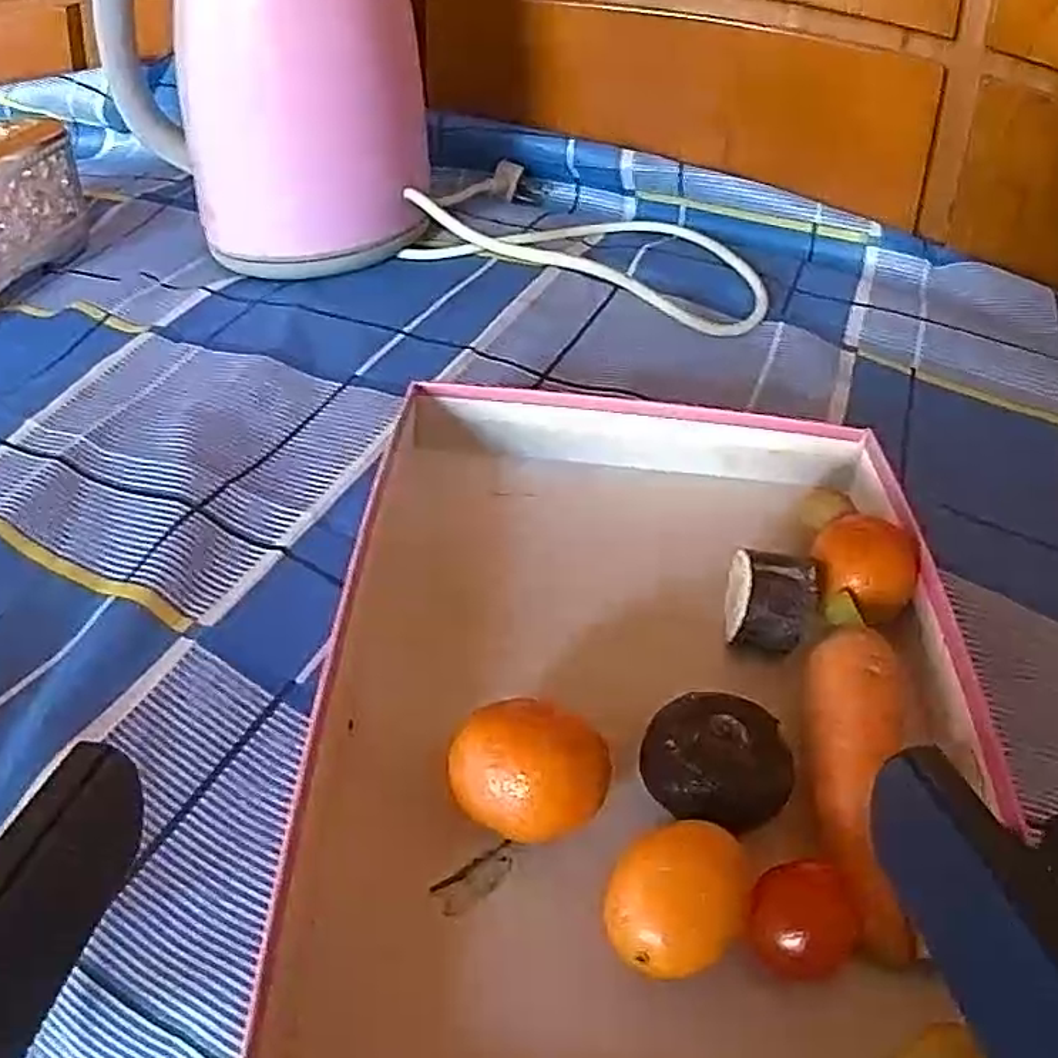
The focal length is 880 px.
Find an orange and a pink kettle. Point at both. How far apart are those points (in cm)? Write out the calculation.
Orange: at (530, 768), depth ≈ 20.3 cm
Pink kettle: at (294, 29), depth ≈ 40.5 cm
Difference across the image ≈ 33.0 cm
Depth difference = 40.5 - 20.3 = 20.2 cm
Total distance = √(difference across the image² + depth difference²) = √(33.0² + 20.2²) = 38.7 cm
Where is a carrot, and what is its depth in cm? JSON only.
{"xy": [855, 691], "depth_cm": 23.0}
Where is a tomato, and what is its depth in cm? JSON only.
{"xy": [799, 903], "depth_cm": 18.4}
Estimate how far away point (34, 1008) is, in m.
0.07
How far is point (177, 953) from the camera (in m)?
0.19
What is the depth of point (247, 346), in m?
0.42
